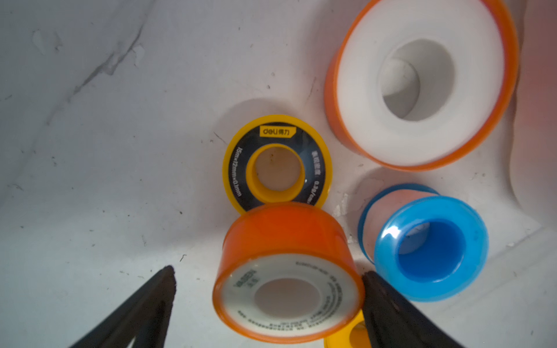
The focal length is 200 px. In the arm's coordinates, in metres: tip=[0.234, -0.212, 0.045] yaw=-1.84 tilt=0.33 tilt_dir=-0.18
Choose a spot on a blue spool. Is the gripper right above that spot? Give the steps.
Blue spool: at (441, 260)
Spot straight below the gripper: (275, 249)
Error right in the image ≈ 0.089 m
Error up in the image ≈ 0.004 m
Image right, in the arm's axes = (cos(yaw), sin(yaw)) = (cos(-1.84), sin(-1.84)) = (-0.266, -0.964)
Image up, in the arm's axes = (-sin(yaw), cos(yaw)) = (0.964, -0.266)
Move = error right × image right + error up × image up = 0.089 × (-0.266, -0.964) + 0.004 × (0.964, -0.266) = (-0.020, -0.087) m
New position = tip + move = (0.234, -0.212) + (-0.020, -0.087) = (0.214, -0.299) m
Length of the move = √((-0.020)² + (-0.087)²) = 0.089 m
Lined up (within 0.02 m)? 0.089 ≥ 0.02, so no
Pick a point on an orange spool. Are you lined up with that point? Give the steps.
Orange spool: at (496, 11)
Spot straight below the gripper: (275, 249)
Error right in the image ≈ 0.088 m
Error up in the image ≈ 0.110 m
Image right, in the arm's axes = (cos(yaw), sin(yaw)) = (cos(-1.84), sin(-1.84)) = (-0.266, -0.964)
Image up, in the arm's axes = (-sin(yaw), cos(yaw)) = (0.964, -0.266)
Move = error right × image right + error up × image up = 0.088 × (-0.266, -0.964) + 0.110 × (0.964, -0.266) = (0.083, -0.114) m
New position = tip + move = (0.234, -0.212) + (0.083, -0.114) = (0.317, -0.326) m
Length of the move = √(0.083² + (-0.114)²) = 0.141 m
Lined up (within 0.02 m)? 0.141 ≥ 0.02, so no
